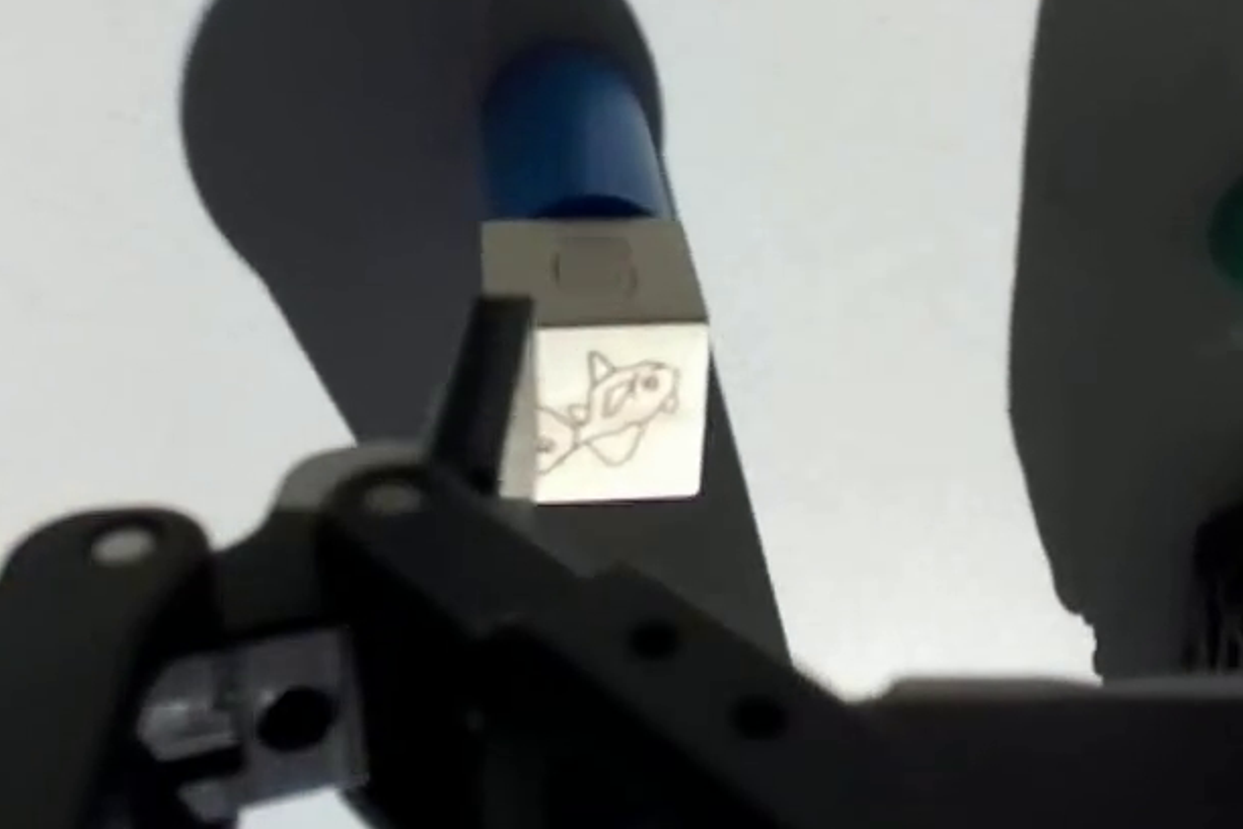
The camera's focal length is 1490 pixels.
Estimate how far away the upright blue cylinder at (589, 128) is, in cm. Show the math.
True span ≈ 3.0 cm
Opposite edges: (479, 133), (653, 126)
Span in the image = √((653 - 479)² + (133 - 126)²) = 174 px
Depth = focal length × true span / span in the image = 1490 × 3.0 / 174 = 25.7 cm
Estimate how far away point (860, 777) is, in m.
0.077
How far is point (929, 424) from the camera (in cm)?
32.7
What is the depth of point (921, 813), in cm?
7.4
